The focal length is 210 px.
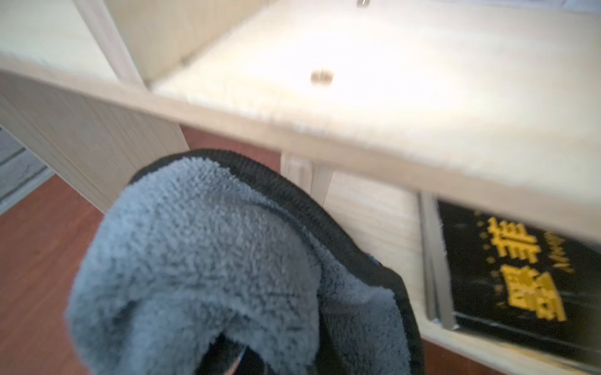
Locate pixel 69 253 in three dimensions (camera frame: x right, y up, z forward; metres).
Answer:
(-0.309, -0.086, 0.291)

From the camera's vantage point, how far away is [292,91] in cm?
7.1

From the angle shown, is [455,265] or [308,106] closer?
[308,106]

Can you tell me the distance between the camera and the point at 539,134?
0.188 feet

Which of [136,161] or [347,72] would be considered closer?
[347,72]

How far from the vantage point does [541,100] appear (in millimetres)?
65

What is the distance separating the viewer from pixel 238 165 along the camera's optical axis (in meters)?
0.067

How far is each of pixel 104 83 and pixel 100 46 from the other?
17 mm

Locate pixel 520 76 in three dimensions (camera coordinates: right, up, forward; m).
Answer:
(0.080, 0.036, 0.074)

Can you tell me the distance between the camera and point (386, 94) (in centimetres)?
6.9

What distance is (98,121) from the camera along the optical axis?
0.765 ft

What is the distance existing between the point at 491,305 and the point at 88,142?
0.374 meters

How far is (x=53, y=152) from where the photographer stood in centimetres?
20.8

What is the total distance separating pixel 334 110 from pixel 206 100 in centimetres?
4.2

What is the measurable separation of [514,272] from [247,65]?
0.628 feet

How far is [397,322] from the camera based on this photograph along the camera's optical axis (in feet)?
0.298

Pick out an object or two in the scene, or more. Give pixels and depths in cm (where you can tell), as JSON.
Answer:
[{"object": "shelf board", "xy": [390, 97], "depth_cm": 6.8}, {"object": "grey cloth", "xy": [202, 259]}]
